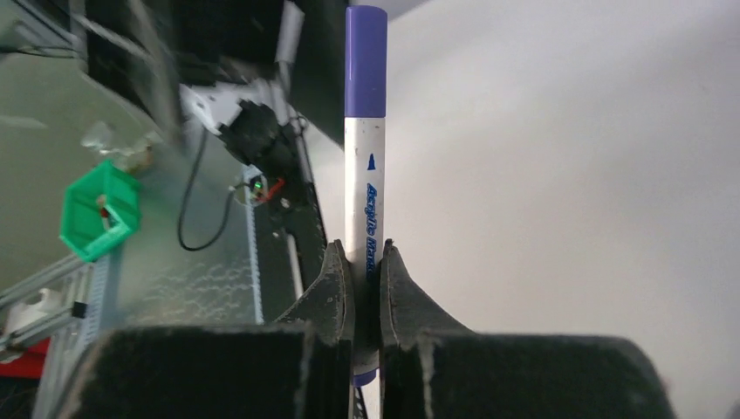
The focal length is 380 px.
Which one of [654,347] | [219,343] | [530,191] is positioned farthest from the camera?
[530,191]

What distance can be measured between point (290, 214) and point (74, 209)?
1.657 feet

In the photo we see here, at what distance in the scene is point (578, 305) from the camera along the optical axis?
400 millimetres

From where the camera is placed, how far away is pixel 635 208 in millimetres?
423

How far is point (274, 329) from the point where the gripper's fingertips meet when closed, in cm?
11.5

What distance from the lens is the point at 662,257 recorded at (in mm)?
391

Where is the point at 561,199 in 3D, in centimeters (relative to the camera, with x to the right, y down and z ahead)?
(23.1, -1.3, 46.0)

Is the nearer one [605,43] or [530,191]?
[530,191]

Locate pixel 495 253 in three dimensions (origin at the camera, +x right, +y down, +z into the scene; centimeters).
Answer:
(14.9, 5.4, 46.1)

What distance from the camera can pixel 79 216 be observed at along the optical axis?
766mm

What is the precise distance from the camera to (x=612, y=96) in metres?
0.499

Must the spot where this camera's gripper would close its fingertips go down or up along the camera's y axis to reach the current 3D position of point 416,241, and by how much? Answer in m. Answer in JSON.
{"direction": "down", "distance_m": 0.026}

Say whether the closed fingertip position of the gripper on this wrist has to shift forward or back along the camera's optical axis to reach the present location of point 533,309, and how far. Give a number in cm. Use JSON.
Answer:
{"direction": "forward", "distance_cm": 26.6}

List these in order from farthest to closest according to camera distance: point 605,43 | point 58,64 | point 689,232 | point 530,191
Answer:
point 58,64
point 605,43
point 530,191
point 689,232

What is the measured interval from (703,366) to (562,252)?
0.155m

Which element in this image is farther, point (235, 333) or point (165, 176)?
point (165, 176)

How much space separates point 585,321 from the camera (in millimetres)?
391

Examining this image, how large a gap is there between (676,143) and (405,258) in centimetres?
35.2

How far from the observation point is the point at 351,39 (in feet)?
0.332

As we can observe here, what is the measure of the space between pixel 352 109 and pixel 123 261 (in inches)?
31.62

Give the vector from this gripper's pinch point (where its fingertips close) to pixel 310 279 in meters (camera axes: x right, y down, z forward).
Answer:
(-0.090, 0.084, 0.396)

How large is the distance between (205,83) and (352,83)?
0.122 m

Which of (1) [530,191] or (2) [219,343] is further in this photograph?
(1) [530,191]

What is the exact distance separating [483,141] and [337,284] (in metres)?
0.488

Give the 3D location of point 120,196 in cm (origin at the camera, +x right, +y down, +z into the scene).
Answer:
(-50.7, -2.6, 74.9)

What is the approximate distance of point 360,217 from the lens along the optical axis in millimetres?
112

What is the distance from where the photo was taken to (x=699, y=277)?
37.1 centimetres
